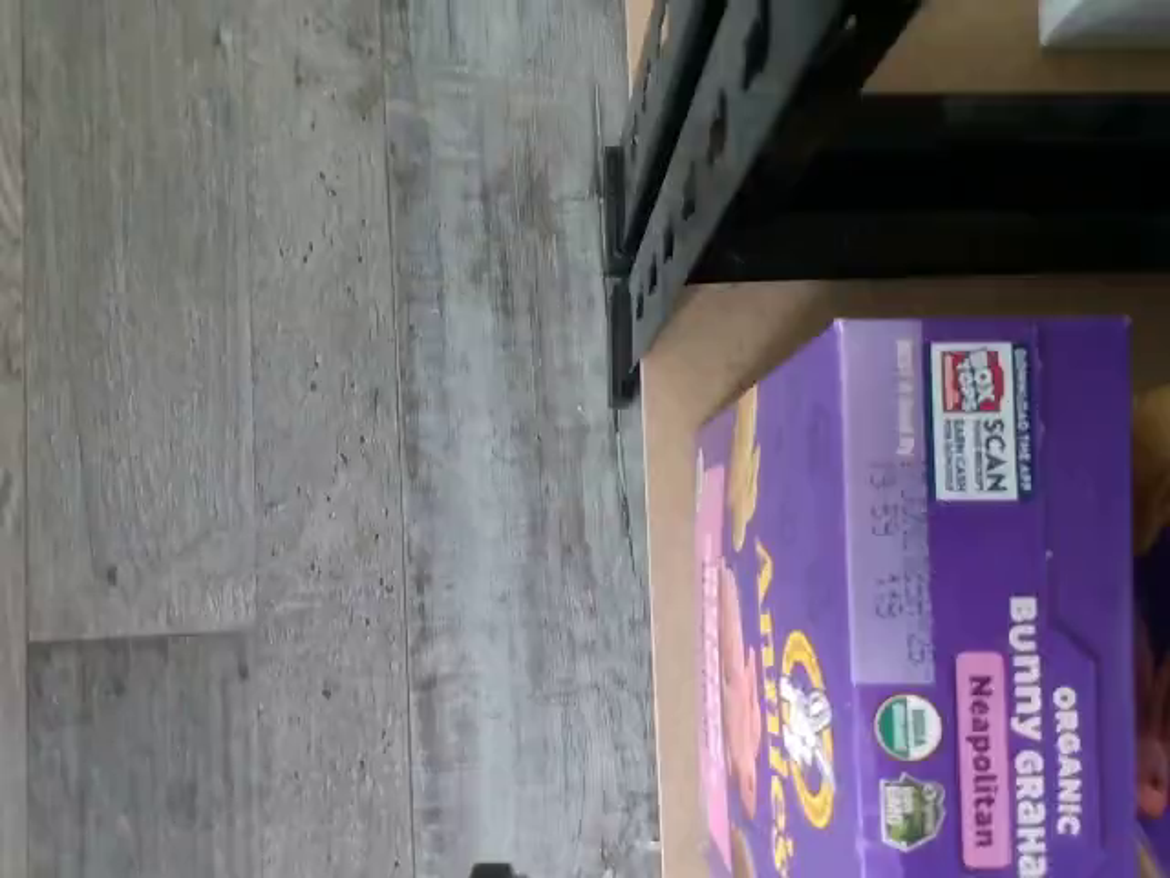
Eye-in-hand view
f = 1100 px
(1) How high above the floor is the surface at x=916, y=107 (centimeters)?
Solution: Roughly 14.4 centimeters
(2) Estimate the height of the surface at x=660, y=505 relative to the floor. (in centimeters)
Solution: Roughly 7.2 centimeters
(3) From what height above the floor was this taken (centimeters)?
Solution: Roughly 44.1 centimeters
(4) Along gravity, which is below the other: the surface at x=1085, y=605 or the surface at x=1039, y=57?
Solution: The surface at x=1039, y=57
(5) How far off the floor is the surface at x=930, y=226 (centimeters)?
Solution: Roughly 12.7 centimeters
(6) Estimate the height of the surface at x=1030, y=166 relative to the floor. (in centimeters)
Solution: Roughly 13.8 centimeters
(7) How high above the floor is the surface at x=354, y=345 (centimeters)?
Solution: Roughly 0.0 centimeters
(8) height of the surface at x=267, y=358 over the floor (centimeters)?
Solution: Roughly 0.0 centimeters
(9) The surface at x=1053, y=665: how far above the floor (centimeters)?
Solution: Roughly 27.6 centimeters
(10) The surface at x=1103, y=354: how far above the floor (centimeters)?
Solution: Roughly 27.6 centimeters
